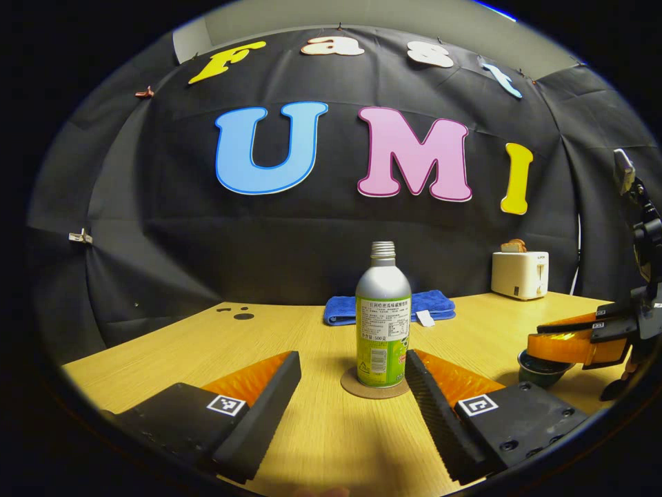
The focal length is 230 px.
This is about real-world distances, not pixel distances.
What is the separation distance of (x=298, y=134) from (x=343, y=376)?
581 mm

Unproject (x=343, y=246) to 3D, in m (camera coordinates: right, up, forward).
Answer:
(0.030, 0.007, 0.548)

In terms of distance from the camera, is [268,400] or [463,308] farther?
[463,308]

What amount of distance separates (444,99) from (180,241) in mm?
954

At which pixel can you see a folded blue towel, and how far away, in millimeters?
(433, 304), 486 millimeters

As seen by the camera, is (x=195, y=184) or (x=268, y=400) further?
(x=195, y=184)

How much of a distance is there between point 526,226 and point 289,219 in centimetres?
76.6

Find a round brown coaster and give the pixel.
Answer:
(365, 391)

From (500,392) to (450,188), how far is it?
57.4 centimetres

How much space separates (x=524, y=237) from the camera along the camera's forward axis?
53.5 centimetres

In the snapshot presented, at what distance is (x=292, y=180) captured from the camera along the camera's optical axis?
50.9 cm

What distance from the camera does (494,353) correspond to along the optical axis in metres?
0.233

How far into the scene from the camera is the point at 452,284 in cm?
56.4

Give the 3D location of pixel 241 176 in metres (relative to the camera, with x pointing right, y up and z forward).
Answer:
(-0.236, 0.209, 0.509)

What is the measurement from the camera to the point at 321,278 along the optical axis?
1.852 ft

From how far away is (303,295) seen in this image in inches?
22.64

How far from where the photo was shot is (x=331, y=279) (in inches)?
22.19

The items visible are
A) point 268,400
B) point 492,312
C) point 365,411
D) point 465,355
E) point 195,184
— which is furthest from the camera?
point 195,184

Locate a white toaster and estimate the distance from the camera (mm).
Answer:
(519, 274), 448 mm

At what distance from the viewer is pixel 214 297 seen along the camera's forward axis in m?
0.582

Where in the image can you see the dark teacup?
[543,371]
